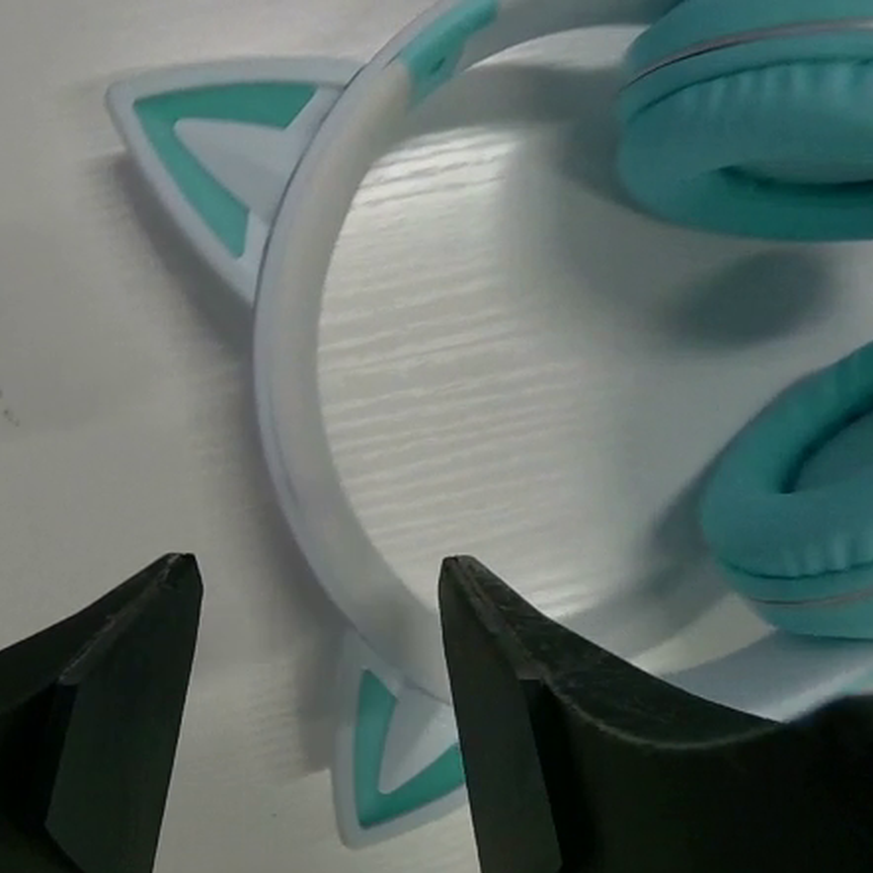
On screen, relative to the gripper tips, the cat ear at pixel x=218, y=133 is higher.
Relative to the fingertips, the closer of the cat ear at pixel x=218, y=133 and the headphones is the cat ear.
